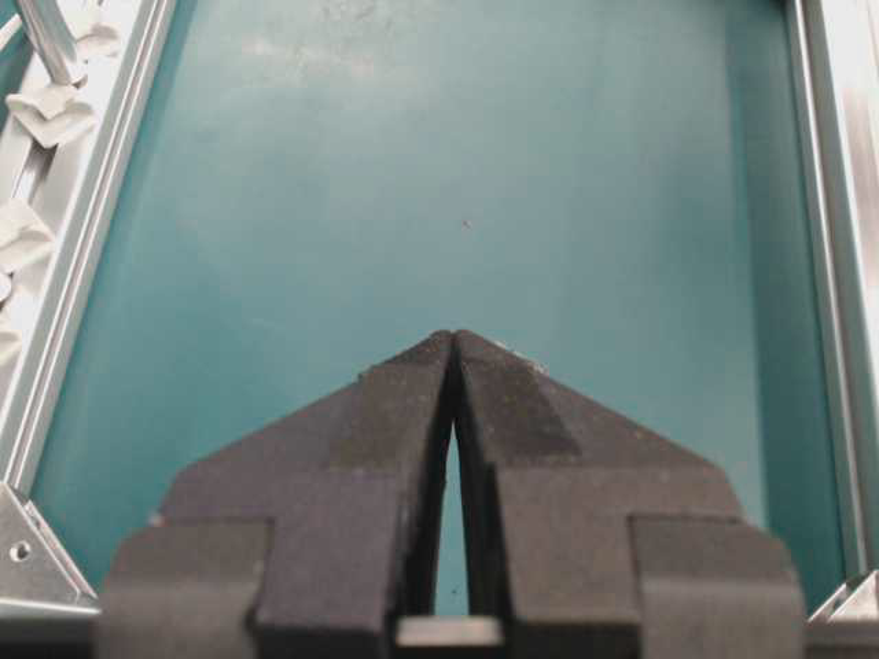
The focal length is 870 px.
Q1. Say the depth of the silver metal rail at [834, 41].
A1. It's roughly 12.4 in from the lens.

